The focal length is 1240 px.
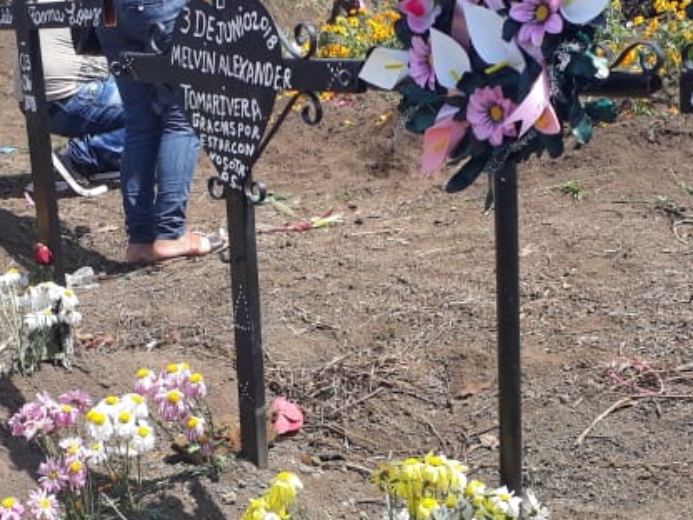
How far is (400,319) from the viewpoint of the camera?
471 cm

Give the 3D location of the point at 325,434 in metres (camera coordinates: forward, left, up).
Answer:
(3.83, 0.06, -0.54)

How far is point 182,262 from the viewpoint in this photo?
5604 mm

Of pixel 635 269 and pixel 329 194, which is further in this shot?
pixel 329 194

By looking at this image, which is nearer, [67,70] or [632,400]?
[632,400]

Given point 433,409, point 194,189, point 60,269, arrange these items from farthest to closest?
1. point 194,189
2. point 60,269
3. point 433,409

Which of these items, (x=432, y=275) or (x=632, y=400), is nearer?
(x=632, y=400)

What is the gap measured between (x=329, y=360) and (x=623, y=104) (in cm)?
306

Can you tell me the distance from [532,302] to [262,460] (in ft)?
5.38

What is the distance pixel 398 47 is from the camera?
116 inches

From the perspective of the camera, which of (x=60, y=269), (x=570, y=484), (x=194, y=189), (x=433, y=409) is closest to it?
(x=570, y=484)

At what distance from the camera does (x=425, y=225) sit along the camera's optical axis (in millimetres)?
6106

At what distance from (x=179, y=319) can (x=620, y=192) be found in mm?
2507

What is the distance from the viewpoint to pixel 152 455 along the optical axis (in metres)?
3.56

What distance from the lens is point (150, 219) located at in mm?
5620

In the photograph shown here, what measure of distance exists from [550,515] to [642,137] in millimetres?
4085

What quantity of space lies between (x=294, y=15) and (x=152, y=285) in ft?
25.3

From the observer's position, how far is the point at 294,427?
3821 mm

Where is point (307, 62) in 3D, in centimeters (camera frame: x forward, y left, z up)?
(321, 10, 50)

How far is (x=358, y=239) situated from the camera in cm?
601

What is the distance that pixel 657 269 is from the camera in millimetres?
4944

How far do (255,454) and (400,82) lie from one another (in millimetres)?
1242

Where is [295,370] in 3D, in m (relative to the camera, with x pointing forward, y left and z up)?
(4.34, 0.18, -0.39)
